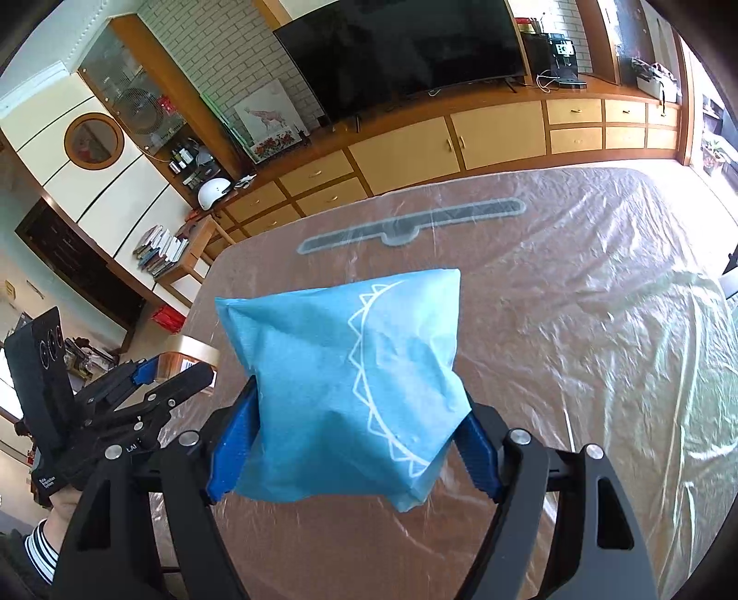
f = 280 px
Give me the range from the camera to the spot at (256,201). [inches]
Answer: I'd say 65.1 inches.
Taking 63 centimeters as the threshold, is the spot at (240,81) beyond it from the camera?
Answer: Yes
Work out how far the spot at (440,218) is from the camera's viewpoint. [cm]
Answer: Close to 26.9 centimeters.
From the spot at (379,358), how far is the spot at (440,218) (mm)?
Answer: Just about 228 millimeters.
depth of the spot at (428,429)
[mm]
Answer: Estimated at 76 millimeters.
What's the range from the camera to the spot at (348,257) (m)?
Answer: Somewhere near 0.296 meters.
